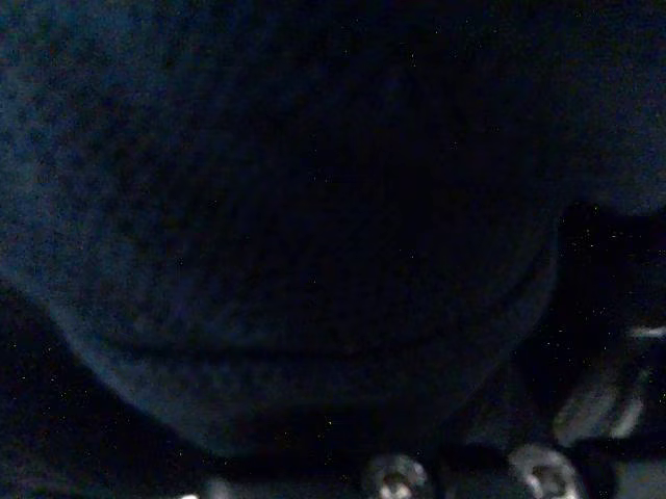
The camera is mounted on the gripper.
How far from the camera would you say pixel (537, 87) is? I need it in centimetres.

6.0 cm

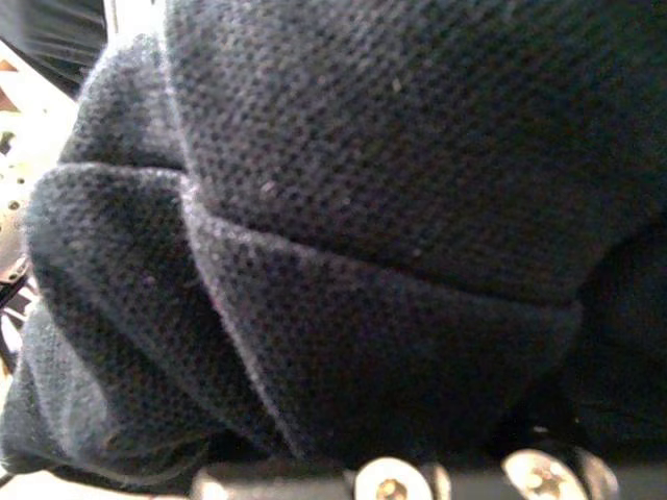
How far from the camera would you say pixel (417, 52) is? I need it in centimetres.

5.3 cm

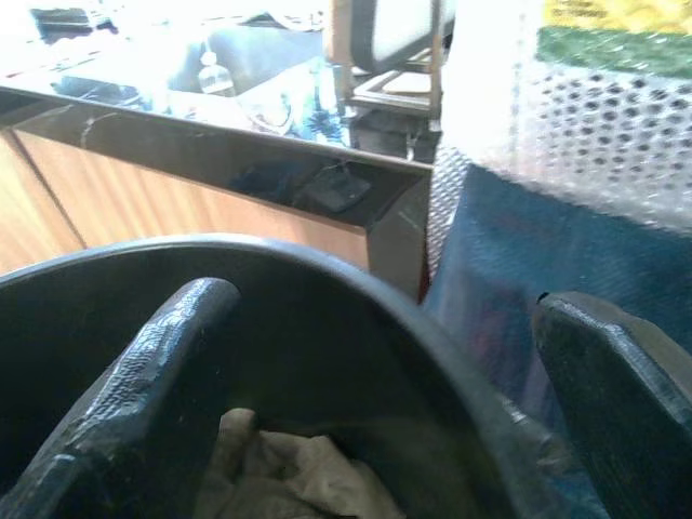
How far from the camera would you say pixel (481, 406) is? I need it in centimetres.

11.9 cm

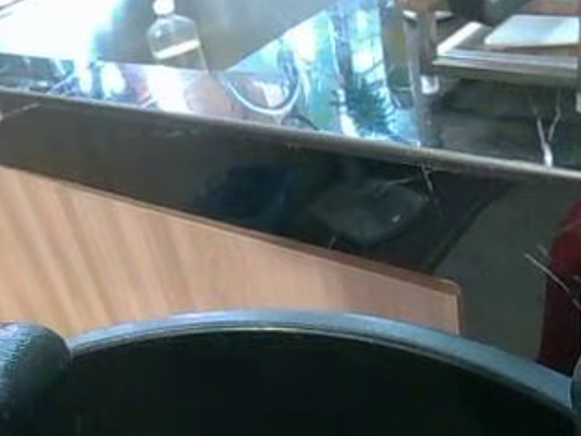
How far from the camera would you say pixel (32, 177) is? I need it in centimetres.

84.1 cm

